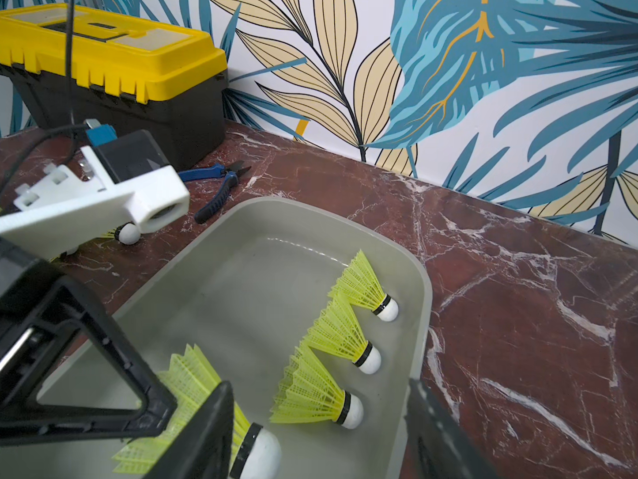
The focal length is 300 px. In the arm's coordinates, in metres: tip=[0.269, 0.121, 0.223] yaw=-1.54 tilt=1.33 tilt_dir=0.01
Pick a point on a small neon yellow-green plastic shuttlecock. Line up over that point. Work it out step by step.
Small neon yellow-green plastic shuttlecock: pixel (336, 335)
Going straight down, the gripper lands: below the picture
Gap right in the picture ≈ 0.030 m
Gap up in the picture ≈ 0.117 m
Picture right, in the arm's axes = (cos(yaw), sin(yaw)) = (cos(-1.54), sin(-1.54)) = (0.031, -1.000)
Picture up, in the arm's axes = (-sin(yaw), cos(yaw)) = (1.000, 0.031)
Move = gap right × picture right + gap up × picture up = 0.030 × (0.031, -1.000) + 0.117 × (1.000, 0.031) = (0.118, -0.026) m
New position = tip + move = (0.269, 0.121) + (0.118, -0.026) = (0.387, 0.095) m
Distance to move = √(0.118² + (-0.026)²) = 0.121 m
Lined up already (within 0.02 m)? 0.121 ≥ 0.02, so no
